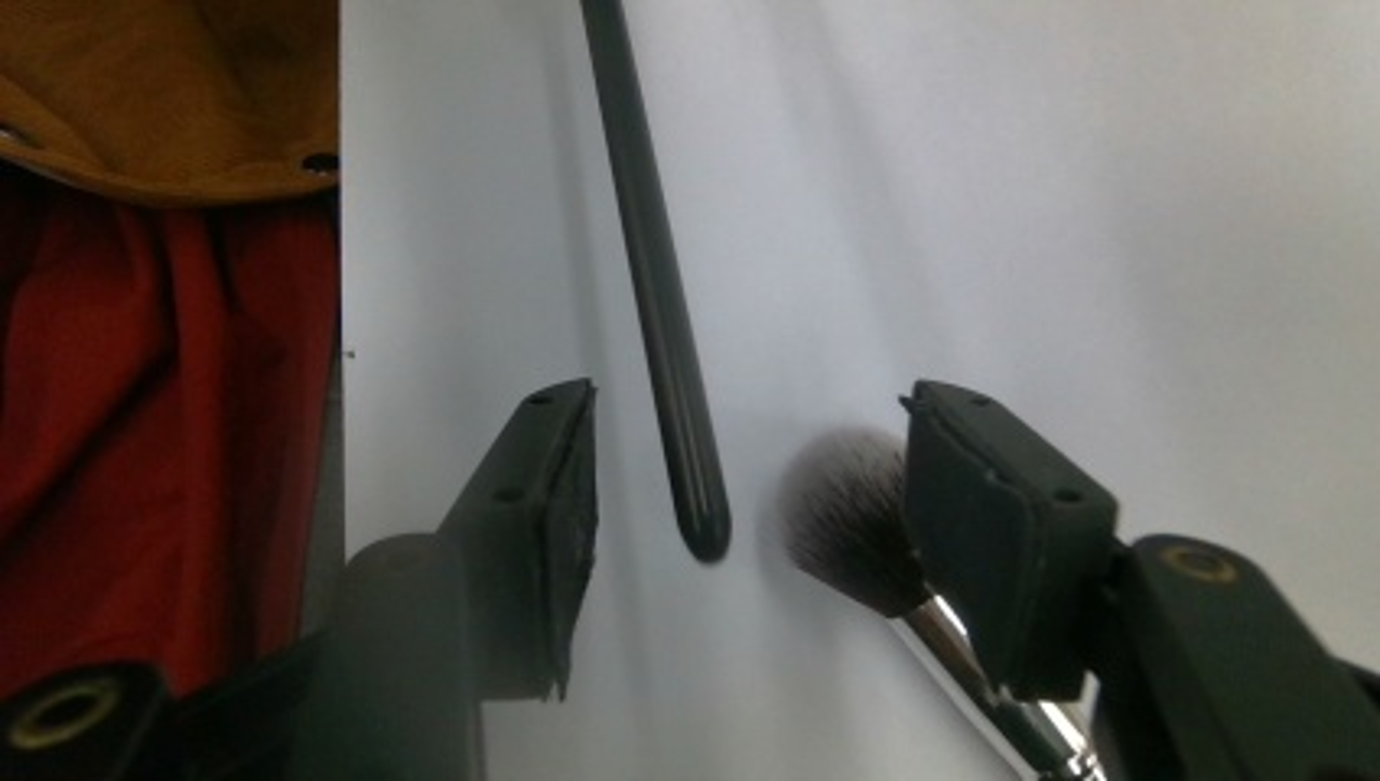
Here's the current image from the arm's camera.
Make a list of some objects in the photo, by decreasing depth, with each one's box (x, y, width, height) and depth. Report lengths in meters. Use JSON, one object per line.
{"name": "brown leather item", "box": [0, 0, 338, 205], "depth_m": 0.237}
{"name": "red cloth", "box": [0, 166, 338, 530], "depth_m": 0.219}
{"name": "black stick", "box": [583, 0, 149, 563], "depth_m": 0.164}
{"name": "makeup brush", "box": [781, 430, 322, 351], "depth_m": 0.141}

